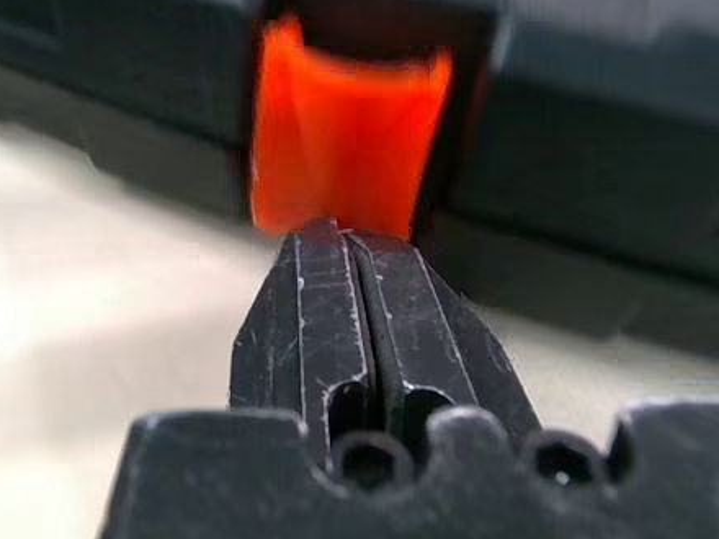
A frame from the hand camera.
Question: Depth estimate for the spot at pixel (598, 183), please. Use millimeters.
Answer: 92 mm.

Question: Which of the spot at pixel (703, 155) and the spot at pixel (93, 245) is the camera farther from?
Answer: The spot at pixel (93, 245).

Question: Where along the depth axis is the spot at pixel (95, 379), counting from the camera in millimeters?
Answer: 113 mm.

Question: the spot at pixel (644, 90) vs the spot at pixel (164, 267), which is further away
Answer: The spot at pixel (164, 267).

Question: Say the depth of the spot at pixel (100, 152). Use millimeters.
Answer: 133 mm.

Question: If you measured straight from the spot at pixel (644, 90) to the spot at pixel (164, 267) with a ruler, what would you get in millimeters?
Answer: 91 mm.

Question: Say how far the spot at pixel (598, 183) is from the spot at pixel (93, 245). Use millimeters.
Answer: 97 mm.

